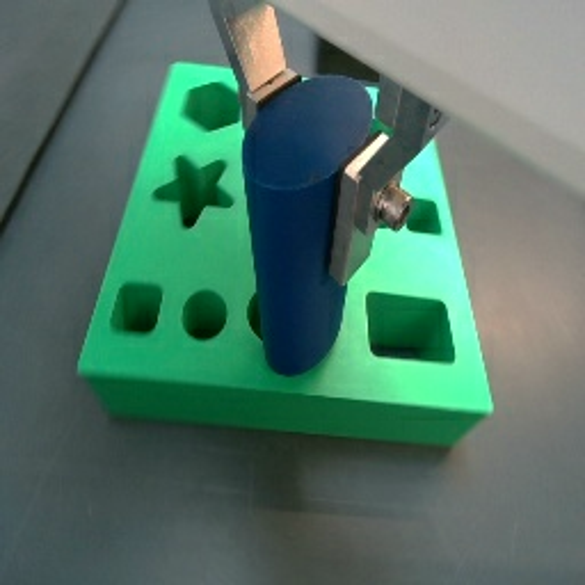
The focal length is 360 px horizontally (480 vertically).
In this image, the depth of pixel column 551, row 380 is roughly 0.265 m.
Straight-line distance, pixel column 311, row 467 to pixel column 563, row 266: 0.268 m.
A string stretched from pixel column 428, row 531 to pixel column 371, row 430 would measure 0.055 m.
